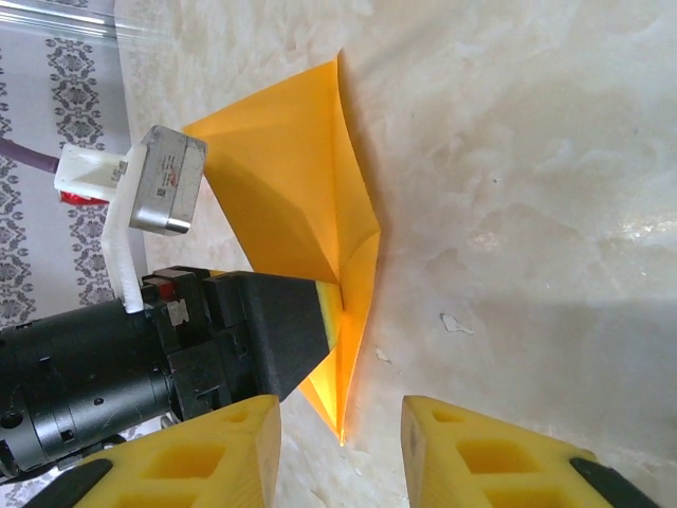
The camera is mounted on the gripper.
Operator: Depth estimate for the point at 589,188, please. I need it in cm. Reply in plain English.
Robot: Along the camera's viewing axis, the point at 589,188 is 12.0cm out.
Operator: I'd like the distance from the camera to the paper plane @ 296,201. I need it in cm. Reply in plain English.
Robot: The paper plane @ 296,201 has a depth from the camera of 21.8cm.
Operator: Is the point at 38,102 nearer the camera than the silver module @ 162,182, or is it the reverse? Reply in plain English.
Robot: When the point at 38,102 and the silver module @ 162,182 are compared by distance to the camera, the closer is the silver module @ 162,182.
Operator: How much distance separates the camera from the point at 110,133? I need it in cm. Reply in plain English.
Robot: The camera sees the point at 110,133 at a depth of 74.7cm.
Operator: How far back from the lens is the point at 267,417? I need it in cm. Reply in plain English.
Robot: Measured from the camera, the point at 267,417 is 7.9cm away.
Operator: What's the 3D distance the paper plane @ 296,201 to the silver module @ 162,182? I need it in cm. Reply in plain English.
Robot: Taking depth into account, the paper plane @ 296,201 and the silver module @ 162,182 are 6.8cm apart.
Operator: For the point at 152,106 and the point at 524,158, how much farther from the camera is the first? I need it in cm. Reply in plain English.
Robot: The difference in camera distance, the point at 152,106 minus the point at 524,158, is 41.3cm.
